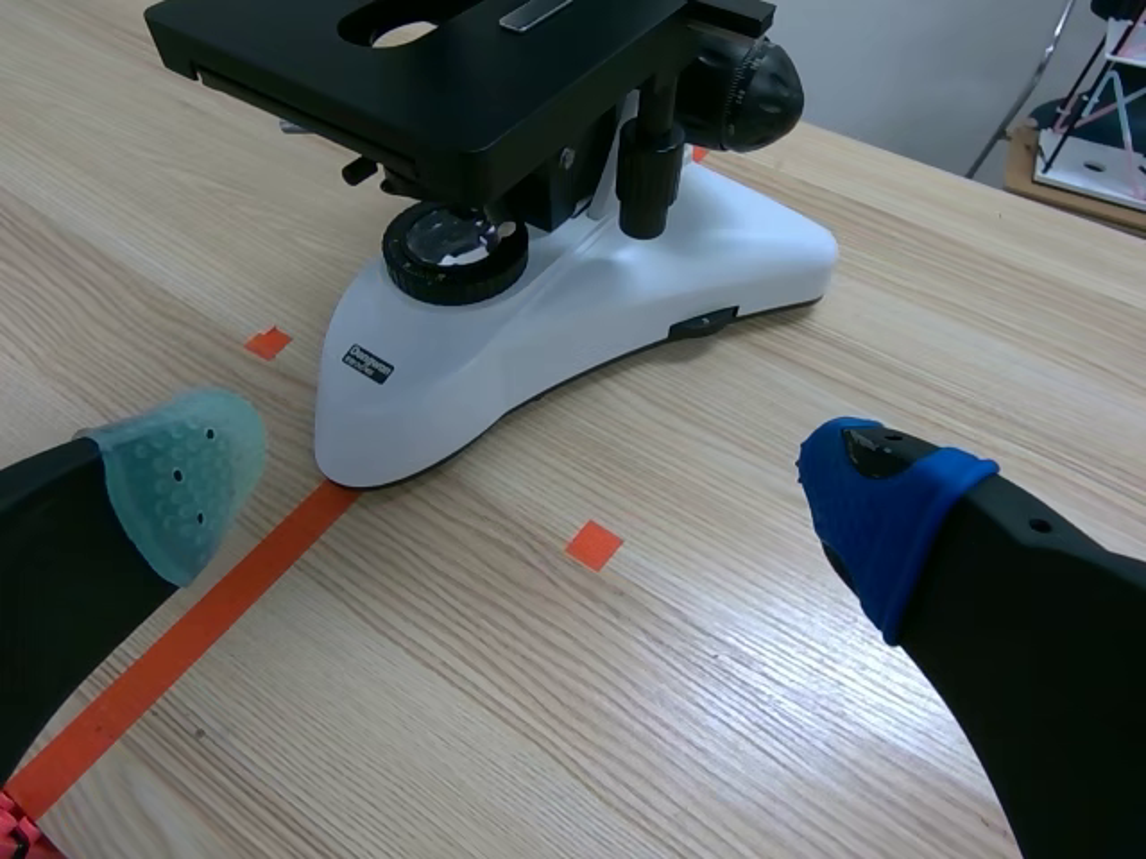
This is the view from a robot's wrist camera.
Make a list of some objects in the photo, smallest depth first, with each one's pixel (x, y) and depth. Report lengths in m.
orange tape strip: [42, 782]; 0.250 m
orange tape square: [595, 544]; 0.314 m
orange tape strip: [269, 344]; 0.378 m

